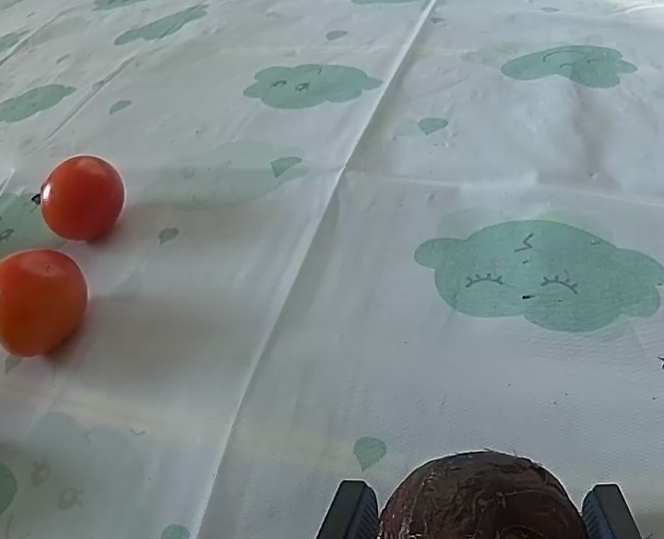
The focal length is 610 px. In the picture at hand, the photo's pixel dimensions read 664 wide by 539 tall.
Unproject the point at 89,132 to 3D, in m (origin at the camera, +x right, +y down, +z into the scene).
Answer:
(-0.122, -0.068, 0.282)

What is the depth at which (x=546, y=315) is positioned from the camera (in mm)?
155

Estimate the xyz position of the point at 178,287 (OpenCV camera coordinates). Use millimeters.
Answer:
(-48, 5, 188)

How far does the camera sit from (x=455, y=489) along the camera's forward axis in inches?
3.75

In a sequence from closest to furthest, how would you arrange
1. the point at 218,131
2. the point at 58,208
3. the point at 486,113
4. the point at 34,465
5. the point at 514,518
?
1. the point at 514,518
2. the point at 34,465
3. the point at 58,208
4. the point at 486,113
5. the point at 218,131

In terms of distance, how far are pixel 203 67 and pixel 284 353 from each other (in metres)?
0.209

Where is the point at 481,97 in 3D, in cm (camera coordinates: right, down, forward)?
(6.0, -7.3, 24.6)

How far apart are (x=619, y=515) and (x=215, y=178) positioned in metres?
0.184

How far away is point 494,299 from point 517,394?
0.032 meters

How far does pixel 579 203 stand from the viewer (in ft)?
0.611

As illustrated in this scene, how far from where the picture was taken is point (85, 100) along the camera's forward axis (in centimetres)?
31.3

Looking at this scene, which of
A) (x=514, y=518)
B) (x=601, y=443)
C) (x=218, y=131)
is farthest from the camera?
(x=218, y=131)

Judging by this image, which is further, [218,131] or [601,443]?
[218,131]

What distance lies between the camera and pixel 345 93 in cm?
26.2

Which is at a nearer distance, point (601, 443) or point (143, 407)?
point (601, 443)

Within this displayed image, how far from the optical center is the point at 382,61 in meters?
0.284

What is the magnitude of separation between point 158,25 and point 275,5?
84 mm

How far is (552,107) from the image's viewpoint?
233mm

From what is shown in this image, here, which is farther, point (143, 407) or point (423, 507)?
point (143, 407)

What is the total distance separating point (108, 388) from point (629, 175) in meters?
0.182

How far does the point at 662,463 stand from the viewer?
118mm

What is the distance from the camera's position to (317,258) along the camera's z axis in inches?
7.34
